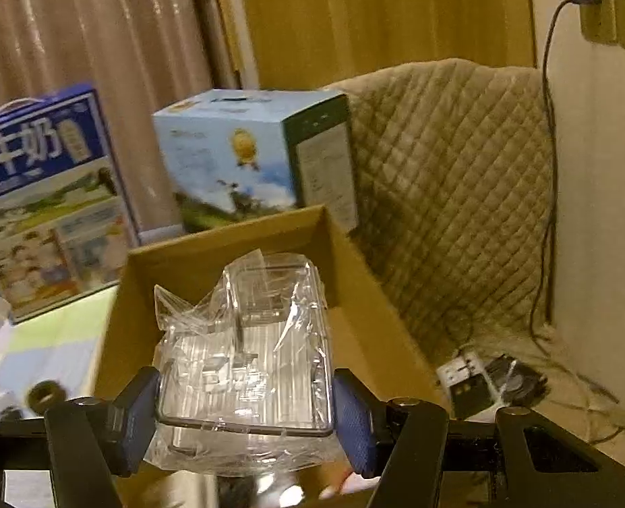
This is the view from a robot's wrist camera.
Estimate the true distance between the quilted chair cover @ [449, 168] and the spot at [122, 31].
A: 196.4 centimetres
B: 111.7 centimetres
B
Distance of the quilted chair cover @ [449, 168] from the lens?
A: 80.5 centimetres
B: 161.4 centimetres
A
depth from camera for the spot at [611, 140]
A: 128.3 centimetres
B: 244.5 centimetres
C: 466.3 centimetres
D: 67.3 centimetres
D
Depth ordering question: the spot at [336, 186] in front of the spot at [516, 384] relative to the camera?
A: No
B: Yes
B
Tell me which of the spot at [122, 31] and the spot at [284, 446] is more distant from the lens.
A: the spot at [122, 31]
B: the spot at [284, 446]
A
